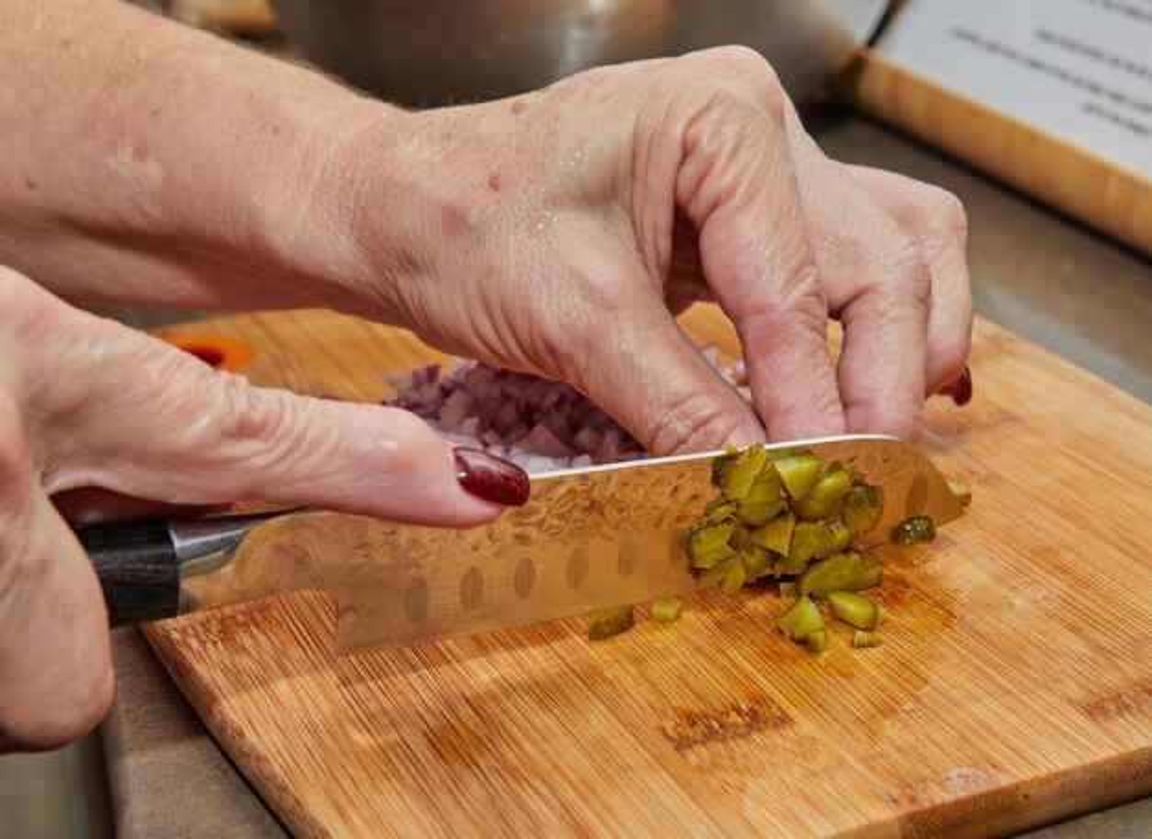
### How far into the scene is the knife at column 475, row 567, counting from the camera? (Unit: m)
0.62 metres

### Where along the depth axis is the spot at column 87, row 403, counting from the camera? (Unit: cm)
54 centimetres

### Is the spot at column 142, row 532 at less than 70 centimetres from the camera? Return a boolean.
true

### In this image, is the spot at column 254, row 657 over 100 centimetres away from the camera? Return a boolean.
false

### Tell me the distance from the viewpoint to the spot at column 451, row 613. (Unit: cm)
62 centimetres

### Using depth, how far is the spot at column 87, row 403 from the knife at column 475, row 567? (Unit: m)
0.13 metres

